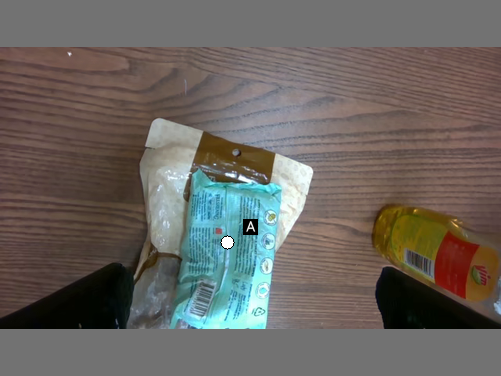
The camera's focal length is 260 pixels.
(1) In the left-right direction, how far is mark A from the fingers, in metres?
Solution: Relative to the jaws, the side-to-side position of mark A is 0.018 m left.
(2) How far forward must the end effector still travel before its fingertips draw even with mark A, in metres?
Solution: Projected onto the approach axis, the distance from the fingertips to mark A comes to 0.091 m.
